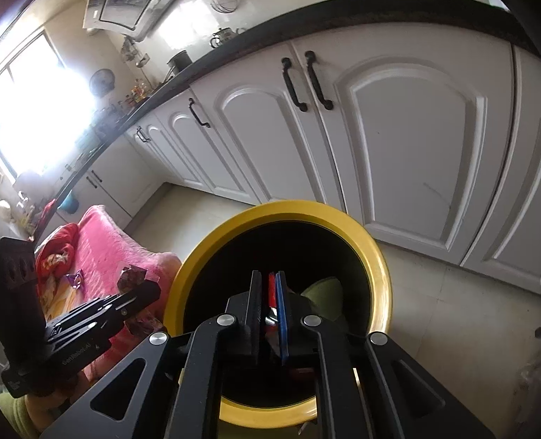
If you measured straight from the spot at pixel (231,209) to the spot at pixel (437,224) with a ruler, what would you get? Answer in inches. It's about 40.4 in.
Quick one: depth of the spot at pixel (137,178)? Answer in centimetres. It's roughly 156.4 cm from the lens.
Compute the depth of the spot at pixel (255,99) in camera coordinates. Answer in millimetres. Depth: 482 mm.
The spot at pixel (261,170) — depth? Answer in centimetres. Somewhere near 73.8 cm.
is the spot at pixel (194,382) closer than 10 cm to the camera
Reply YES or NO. YES
